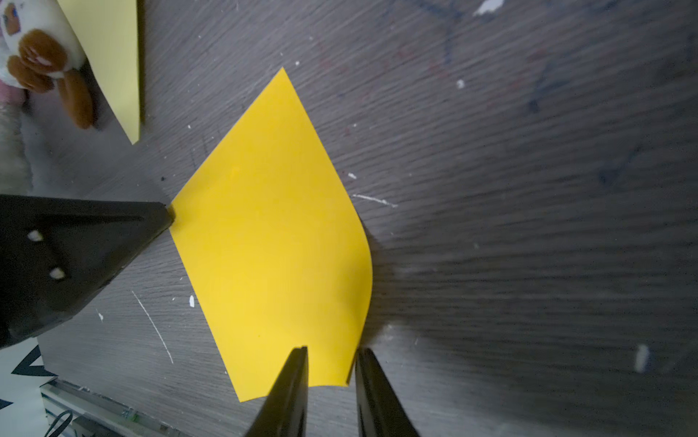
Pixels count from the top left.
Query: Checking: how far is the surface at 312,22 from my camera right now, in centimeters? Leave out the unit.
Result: 11.2
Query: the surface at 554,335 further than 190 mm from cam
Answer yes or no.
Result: no
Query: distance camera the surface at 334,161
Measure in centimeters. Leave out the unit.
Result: 11.6
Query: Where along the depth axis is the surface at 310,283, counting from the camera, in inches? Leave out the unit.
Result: 5.1
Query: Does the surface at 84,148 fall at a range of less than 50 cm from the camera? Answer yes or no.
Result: yes
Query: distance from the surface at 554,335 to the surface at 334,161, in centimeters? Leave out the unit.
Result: 10.5
